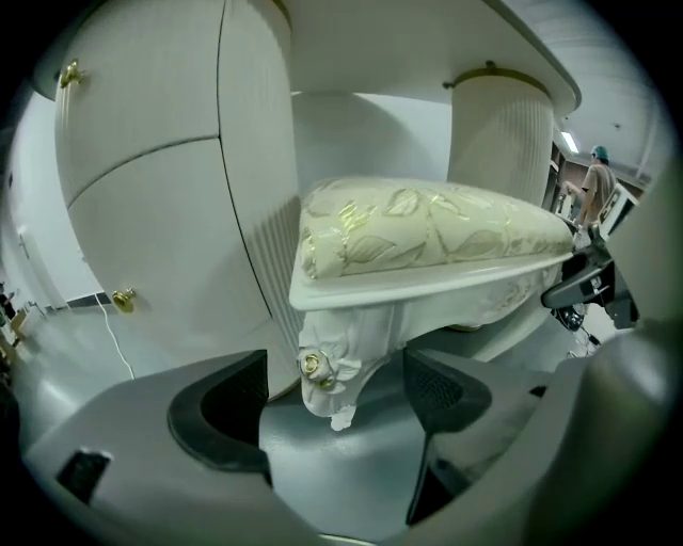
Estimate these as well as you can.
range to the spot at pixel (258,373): 7.0 cm
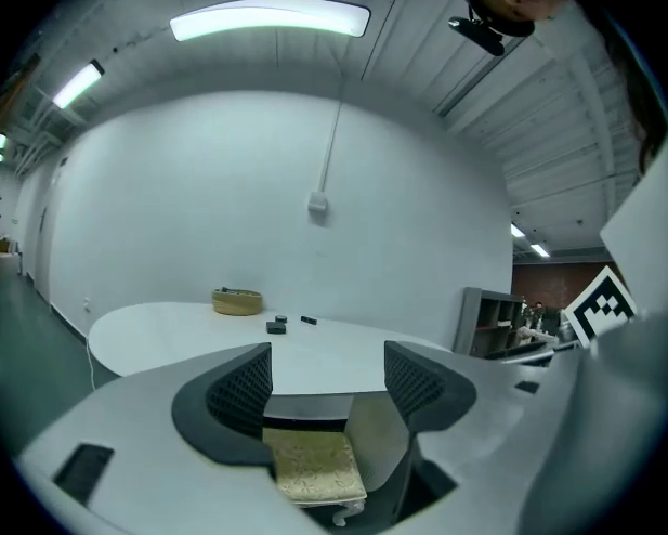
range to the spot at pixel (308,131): 82.2 cm
